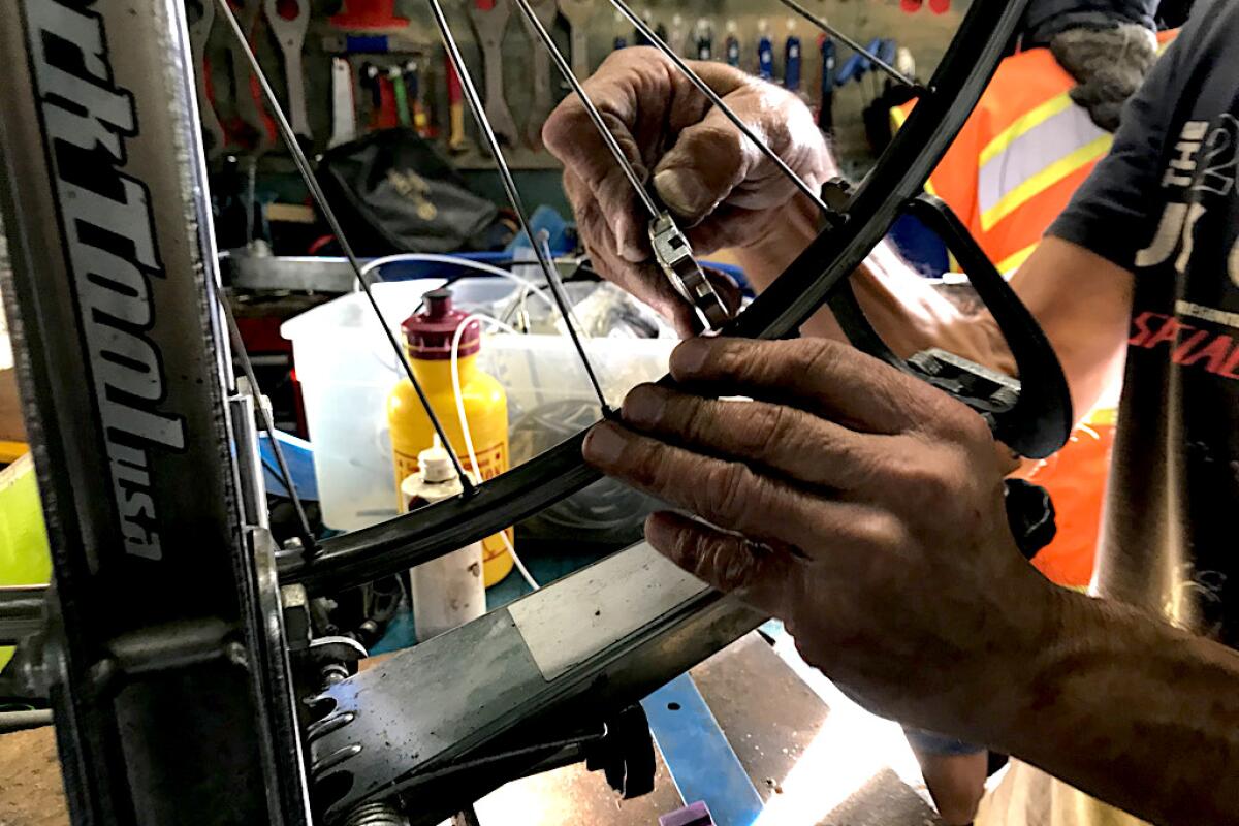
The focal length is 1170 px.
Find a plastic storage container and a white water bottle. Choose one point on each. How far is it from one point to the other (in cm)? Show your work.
Plastic storage container: at (371, 374), depth ≈ 105.4 cm
White water bottle: at (452, 570), depth ≈ 89.5 cm
Offset across the image ≈ 18.3 cm
Depth offset = 105.4 - 89.5 = 15.9 cm
Distance = √(offset across the image² + depth offset²) = √(18.3² + 15.9²) = 24.2 cm
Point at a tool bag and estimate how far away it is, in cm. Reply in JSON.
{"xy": [405, 197], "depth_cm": 153.6}
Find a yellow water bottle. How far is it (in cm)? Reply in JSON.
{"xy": [442, 403], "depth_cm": 95.7}
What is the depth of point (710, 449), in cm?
50.9
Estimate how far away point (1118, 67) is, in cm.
118.9
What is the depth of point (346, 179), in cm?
151.0
